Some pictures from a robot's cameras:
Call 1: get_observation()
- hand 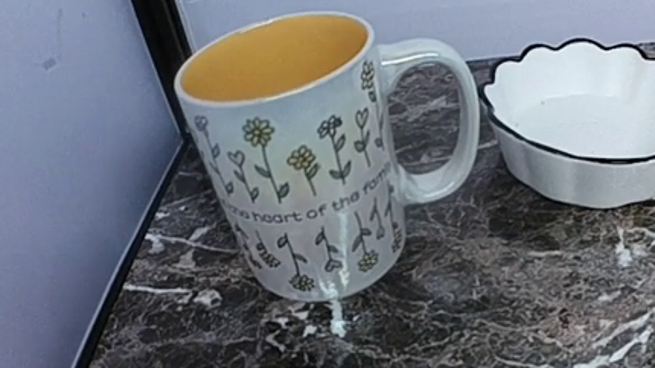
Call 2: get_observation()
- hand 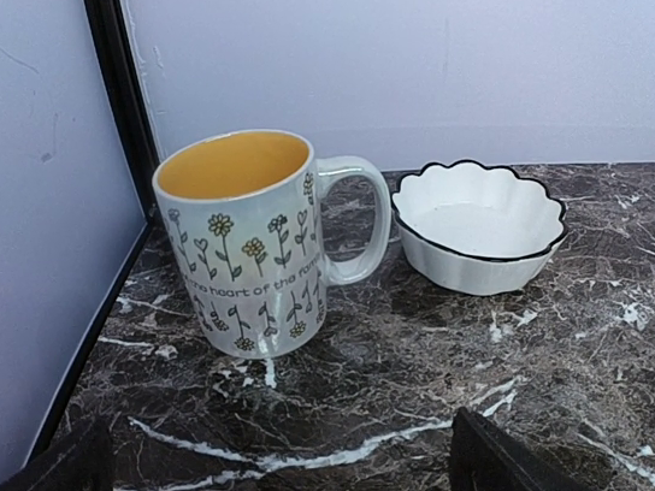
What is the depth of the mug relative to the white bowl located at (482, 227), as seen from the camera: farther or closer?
closer

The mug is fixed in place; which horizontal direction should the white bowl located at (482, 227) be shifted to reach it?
left

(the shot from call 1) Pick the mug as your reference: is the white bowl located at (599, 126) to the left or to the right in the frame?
right

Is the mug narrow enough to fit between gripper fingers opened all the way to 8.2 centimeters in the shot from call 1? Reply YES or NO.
NO

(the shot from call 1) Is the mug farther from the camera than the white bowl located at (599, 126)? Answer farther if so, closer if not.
closer

